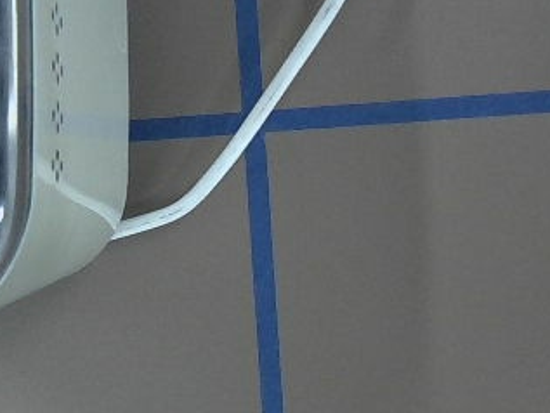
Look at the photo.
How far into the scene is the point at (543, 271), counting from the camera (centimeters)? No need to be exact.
It's about 37 centimeters away.
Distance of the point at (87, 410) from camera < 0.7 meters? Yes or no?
Yes.
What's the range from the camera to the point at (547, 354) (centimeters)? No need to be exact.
Close to 37 centimeters.
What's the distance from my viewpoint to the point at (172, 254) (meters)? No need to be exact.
Roughly 0.37 meters from the viewpoint.
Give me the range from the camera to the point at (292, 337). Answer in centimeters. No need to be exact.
I'd say 37 centimeters.
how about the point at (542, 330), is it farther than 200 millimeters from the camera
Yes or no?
Yes.
